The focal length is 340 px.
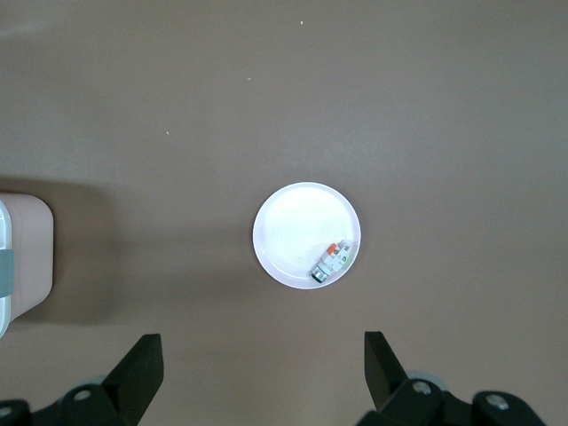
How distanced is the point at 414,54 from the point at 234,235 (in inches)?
17.23

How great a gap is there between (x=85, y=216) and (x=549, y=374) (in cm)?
88.9

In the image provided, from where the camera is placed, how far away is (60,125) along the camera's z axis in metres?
0.59

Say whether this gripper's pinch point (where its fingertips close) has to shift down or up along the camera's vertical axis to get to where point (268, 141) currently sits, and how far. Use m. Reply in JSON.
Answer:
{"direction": "up", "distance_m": 0.185}

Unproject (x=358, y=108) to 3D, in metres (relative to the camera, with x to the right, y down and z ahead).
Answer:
(0.124, -0.181, 0.587)

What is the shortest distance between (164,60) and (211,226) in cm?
29.4

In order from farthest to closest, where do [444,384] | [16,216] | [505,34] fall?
[444,384], [505,34], [16,216]

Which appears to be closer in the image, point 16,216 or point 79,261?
point 16,216

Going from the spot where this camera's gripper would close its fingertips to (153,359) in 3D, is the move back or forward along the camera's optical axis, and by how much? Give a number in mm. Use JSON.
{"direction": "back", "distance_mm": 23}

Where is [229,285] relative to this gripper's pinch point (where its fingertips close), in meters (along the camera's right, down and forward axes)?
(-0.090, 0.067, 0.450)

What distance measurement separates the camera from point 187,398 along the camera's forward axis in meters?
0.63

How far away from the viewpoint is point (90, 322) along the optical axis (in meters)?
0.62

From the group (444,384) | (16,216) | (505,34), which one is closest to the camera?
(16,216)

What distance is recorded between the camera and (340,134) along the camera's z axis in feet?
1.94

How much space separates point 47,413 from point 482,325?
2.251 feet

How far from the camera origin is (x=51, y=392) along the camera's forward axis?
0.63 meters

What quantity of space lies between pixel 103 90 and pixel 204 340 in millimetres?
474

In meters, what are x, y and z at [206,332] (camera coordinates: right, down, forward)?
(-0.144, 0.214, 0.621)

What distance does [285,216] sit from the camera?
60.0 centimetres

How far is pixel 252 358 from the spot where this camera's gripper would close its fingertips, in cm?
50.6

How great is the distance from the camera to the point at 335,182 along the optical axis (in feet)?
1.96

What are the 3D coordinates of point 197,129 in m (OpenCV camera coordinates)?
(-0.152, -0.147, 0.590)

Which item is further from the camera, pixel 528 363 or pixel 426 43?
pixel 528 363

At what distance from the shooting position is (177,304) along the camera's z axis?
0.62 meters

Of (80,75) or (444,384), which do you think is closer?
(80,75)

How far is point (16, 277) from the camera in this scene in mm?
486

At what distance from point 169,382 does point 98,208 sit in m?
0.34
